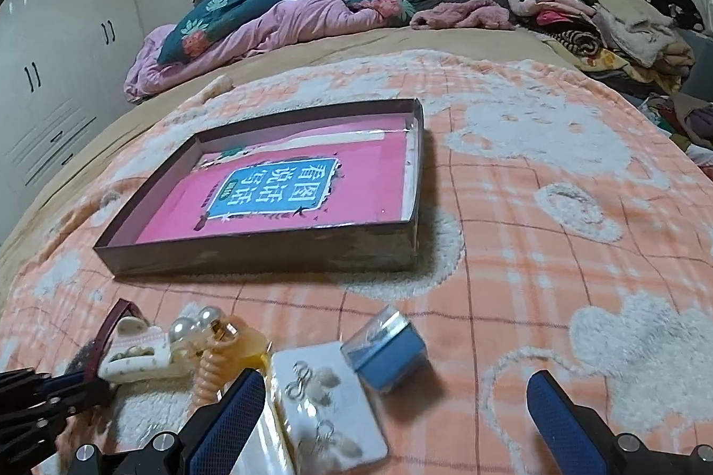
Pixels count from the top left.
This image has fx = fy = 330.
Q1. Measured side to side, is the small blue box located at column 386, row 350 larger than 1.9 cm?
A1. yes

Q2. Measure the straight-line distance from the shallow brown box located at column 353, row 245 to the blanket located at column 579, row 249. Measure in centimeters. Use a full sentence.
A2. The vector from the shallow brown box located at column 353, row 245 to the blanket located at column 579, row 249 has a length of 15.6 cm.

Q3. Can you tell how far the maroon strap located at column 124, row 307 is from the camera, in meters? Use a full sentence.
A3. In camera coordinates, the maroon strap located at column 124, row 307 has a depth of 0.177 m.

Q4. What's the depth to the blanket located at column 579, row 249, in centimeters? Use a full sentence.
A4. In camera coordinates, the blanket located at column 579, row 249 has a depth of 20.3 cm.

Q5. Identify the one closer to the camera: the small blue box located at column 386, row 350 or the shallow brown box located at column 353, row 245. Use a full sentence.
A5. Of the small blue box located at column 386, row 350 and the shallow brown box located at column 353, row 245, the one in front from the camera's view is the small blue box.

